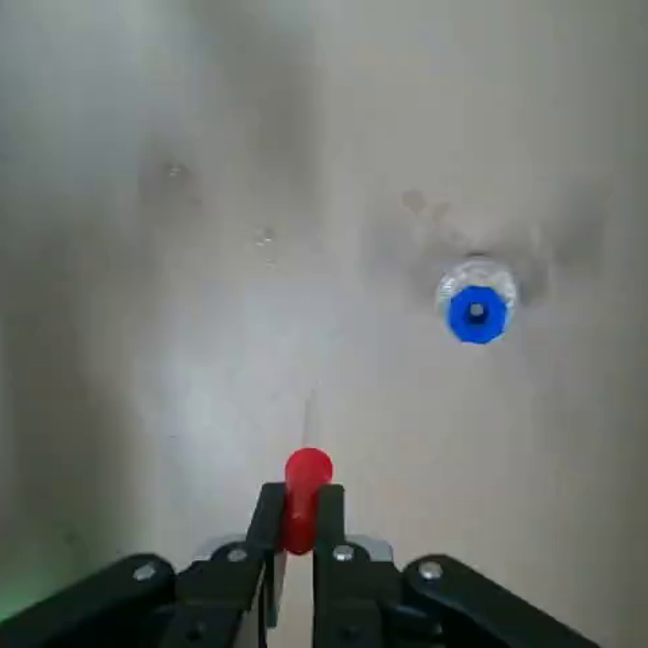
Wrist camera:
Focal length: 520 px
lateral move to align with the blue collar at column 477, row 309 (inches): 4 to the right
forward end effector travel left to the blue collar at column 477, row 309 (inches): 7
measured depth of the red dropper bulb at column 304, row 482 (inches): 6
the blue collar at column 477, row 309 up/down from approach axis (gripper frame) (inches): 2 up
